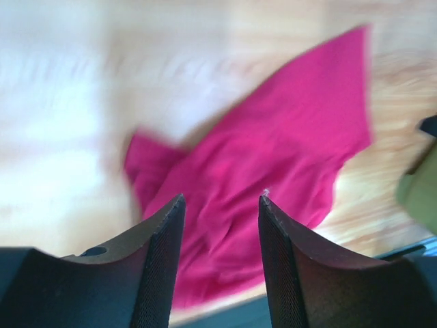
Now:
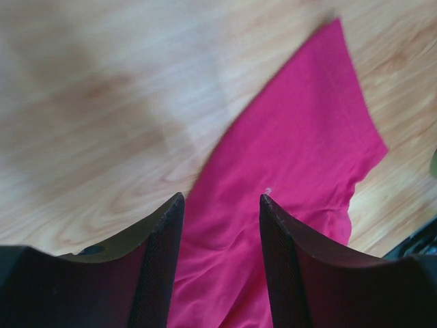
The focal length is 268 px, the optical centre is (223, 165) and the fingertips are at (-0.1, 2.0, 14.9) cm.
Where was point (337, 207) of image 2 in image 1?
[330, 170]
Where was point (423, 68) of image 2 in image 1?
[406, 95]
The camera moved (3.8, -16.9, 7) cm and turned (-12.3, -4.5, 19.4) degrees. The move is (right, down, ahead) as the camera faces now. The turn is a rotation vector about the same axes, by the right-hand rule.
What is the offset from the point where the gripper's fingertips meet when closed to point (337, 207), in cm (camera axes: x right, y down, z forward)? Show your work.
Same point in image 1: (330, 170)
Lens distortion: small
With the camera's turn undone = (330, 170) rotated by (12.3, 4.5, -19.4) degrees = (344, 69)
Parallax in y = 69 − 207 = -138 px
Pixels from centre = 69 − 165 = -96 px
Depth = (focal length × move down − pixels from centre × move ahead) ÷ parallax = (268 × (-16.9) − (-96) × 7) ÷ (-138) = (-4529.2 − (-672)) ÷ (-138) = -3857.2 ÷ (-138) = 28.0 cm
Right of the camera ≈ 12.1 cm
Down from the camera ≈ 4.4 cm
From the fingertips = (right, down, depth) − fingertips = (12.1, 4.4, 28.0) − (-0.1, 2.0, 14.9) = (12.2, 2.4, 13.1) cm
Is that point where the fingertips would close? no
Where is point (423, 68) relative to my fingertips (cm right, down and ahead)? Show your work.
Same point in image 1: (406, 95)
Lens distortion: small
With the camera's turn undone = (406, 95) rotated by (12.3, 4.5, -19.4) degrees = (411, -51)
Parallax in y = -51 − 68 = -119 px
Pixels from centre = -51 − 165 = -216 px
Depth = (focal length × move down − pixels from centre × move ahead) ÷ parallax = (268 × (-16.9) − (-216) × 7) ÷ (-119) = (-4529.2 − (-1512)) ÷ (-119) = -3017.2 ÷ (-119) = 25.4 cm
Right of the camera ≈ 19.4 cm
Down from the camera ≈ -9.4 cm
From the fingertips = (right, down, depth) − fingertips = (19.4, -9.4, 25.4) − (-0.1, 2.0, 14.9) = (19.5, -11.4, 10.5) cm
Is that point where the fingertips would close? no
